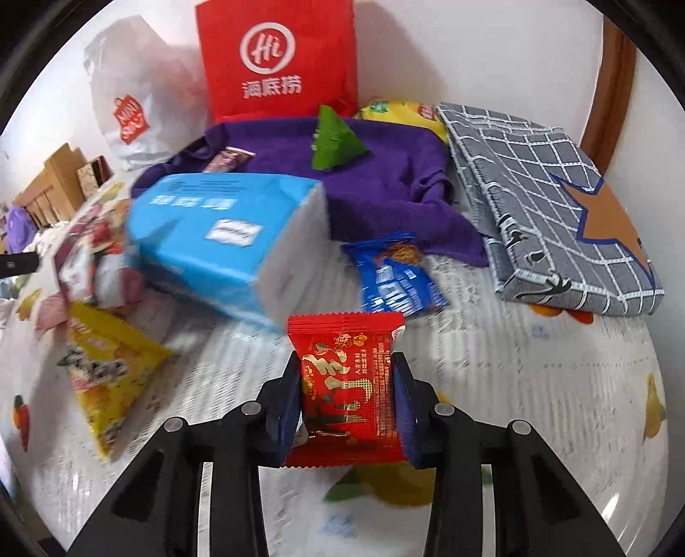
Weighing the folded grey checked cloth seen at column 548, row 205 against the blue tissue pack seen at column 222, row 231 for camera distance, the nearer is the blue tissue pack.
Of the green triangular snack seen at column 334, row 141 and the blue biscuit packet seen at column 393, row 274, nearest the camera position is the blue biscuit packet.
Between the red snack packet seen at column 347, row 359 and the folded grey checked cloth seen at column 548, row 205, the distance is 258 mm.
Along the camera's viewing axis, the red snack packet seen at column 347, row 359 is 106 mm out.
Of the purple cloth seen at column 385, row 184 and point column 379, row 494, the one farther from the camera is the purple cloth seen at column 385, row 184.
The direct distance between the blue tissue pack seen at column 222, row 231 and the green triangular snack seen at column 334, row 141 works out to 182 mm.
